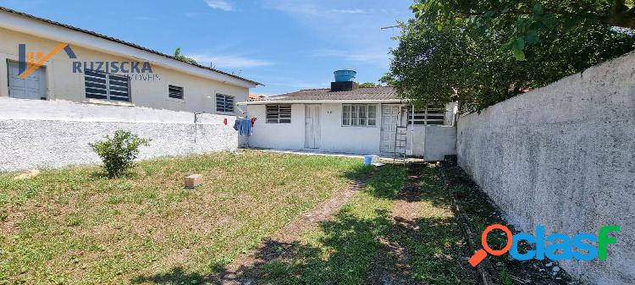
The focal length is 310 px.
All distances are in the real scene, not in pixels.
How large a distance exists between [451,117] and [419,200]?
23.5ft

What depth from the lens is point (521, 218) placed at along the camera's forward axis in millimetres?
4277

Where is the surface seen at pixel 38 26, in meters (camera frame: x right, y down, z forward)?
(-7.57, -3.15, 8.29)

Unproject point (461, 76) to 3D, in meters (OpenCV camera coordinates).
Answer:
(3.65, -1.68, 7.77)

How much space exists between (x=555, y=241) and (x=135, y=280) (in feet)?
14.8

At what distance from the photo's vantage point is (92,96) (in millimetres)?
10188

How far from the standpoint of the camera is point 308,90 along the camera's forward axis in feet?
66.6

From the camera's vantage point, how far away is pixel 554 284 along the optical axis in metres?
3.00

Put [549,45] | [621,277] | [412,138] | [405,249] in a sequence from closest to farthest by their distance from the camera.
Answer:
[621,277], [405,249], [549,45], [412,138]

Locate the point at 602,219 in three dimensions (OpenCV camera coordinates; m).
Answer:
(2.42, 0.66, 2.60)

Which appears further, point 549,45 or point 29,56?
point 29,56

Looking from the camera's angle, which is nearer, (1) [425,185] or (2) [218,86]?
(1) [425,185]

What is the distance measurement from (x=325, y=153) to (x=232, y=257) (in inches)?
443

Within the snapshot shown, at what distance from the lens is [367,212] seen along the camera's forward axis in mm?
5559

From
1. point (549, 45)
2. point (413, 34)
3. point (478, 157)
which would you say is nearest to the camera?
point (549, 45)

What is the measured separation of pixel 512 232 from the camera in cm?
441

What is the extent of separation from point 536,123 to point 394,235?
7.97 ft

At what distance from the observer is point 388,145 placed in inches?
568

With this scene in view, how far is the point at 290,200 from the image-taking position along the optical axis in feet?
20.6

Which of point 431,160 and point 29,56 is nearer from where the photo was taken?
point 29,56

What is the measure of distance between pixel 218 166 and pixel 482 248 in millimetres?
7820

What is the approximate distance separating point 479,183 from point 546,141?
3758mm

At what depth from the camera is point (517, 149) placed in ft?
15.3
